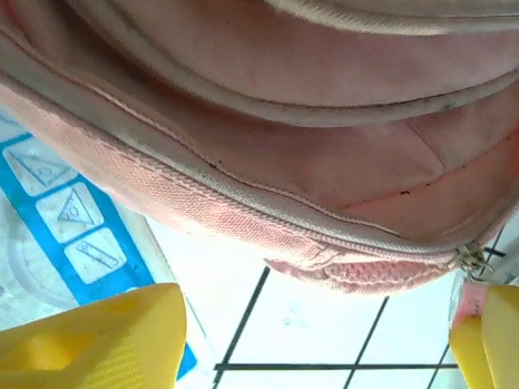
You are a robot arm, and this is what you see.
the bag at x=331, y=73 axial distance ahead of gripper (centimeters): 6
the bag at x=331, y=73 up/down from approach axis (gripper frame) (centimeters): 3 up
